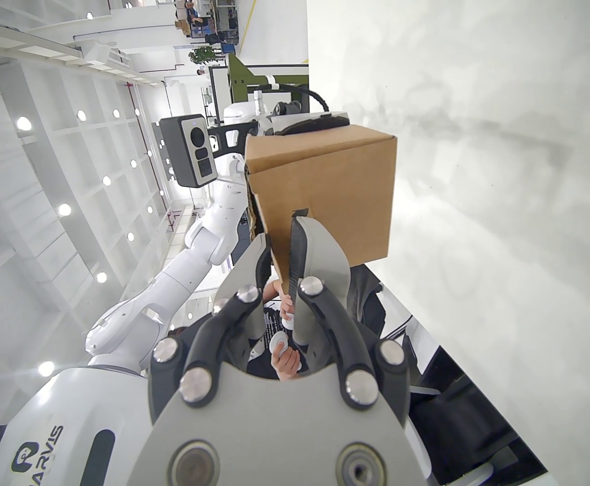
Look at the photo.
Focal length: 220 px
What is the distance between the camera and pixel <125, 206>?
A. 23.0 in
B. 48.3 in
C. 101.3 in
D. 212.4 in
D
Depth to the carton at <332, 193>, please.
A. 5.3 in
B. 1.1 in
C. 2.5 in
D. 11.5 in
A
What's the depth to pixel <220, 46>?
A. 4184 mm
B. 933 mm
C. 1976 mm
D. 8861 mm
A
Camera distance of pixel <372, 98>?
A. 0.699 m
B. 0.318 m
B
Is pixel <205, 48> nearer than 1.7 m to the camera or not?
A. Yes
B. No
B
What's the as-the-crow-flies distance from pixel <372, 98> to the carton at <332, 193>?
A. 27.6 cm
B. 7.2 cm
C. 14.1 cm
A
